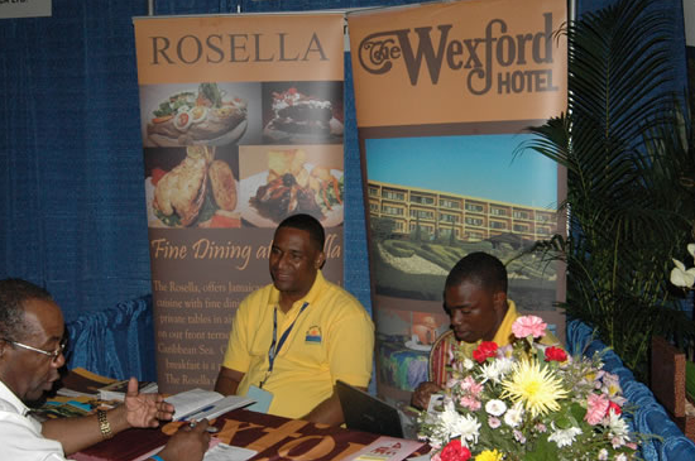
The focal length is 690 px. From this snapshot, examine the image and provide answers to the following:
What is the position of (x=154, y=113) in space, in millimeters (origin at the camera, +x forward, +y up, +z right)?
(4514, 768, -1264)

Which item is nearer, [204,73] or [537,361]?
[537,361]

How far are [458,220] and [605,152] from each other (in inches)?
33.4

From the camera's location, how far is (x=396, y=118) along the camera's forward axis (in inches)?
160

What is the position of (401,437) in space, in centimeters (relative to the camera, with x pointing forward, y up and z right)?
(238, -73, 19)

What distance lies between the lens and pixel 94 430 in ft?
7.42

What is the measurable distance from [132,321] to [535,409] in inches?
152

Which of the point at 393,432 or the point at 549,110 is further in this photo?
the point at 549,110

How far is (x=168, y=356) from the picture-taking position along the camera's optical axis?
4660 mm

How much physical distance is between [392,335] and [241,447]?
2.03 m

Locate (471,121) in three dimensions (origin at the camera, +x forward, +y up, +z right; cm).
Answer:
(386, 60, 69)

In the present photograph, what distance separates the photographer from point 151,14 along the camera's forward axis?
5.17m

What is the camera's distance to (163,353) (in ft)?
15.3

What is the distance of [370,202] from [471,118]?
2.68ft

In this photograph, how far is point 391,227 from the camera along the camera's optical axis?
4.17 meters

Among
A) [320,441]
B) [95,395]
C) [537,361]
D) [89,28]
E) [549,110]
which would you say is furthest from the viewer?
[89,28]

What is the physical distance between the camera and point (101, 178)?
18.5ft

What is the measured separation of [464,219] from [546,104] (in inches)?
29.4

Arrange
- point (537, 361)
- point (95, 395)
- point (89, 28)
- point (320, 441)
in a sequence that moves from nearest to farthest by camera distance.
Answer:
point (537, 361), point (320, 441), point (95, 395), point (89, 28)

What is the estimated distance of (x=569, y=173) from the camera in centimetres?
376

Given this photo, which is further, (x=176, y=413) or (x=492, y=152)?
(x=492, y=152)

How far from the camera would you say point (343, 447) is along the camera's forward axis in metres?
2.24

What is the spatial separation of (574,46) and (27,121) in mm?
4381
